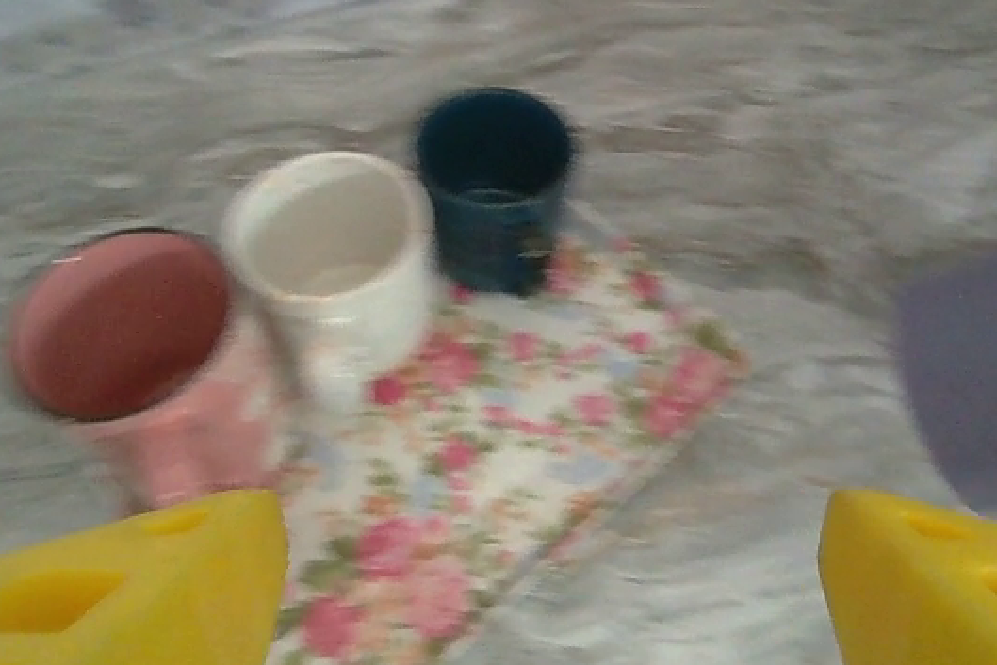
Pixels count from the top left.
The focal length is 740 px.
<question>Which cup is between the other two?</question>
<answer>The white cup is between the pink one and the dark blue one.</answer>
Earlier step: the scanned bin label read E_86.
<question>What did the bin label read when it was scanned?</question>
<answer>The bin label read E_86.</answer>
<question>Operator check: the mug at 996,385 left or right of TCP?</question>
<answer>right</answer>
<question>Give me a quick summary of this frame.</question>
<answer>A blurry wrist-camera view of pink, white and dark blue cups by a floral-patterned item on a grey marbled surface, with yellow gripper fingers at the bottom and a purple object at the right edge.</answer>
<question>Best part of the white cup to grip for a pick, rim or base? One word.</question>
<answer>Rim</answer>
